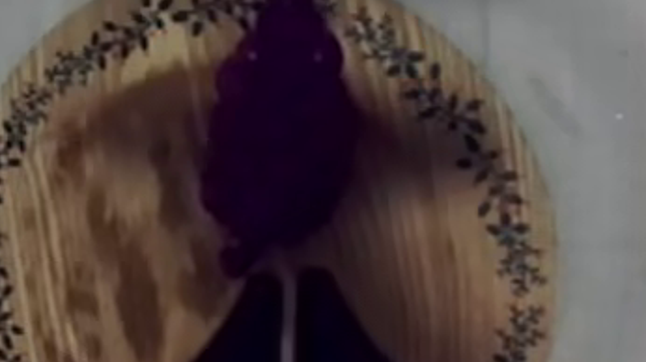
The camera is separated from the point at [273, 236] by 315 mm.
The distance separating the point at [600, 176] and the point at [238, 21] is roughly 184 mm.
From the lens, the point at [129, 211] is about 354 mm away.
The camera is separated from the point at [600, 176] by 322 mm.
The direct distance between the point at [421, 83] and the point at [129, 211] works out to 156 mm.
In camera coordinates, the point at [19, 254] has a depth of 363 mm.
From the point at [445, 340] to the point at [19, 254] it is 223 mm.
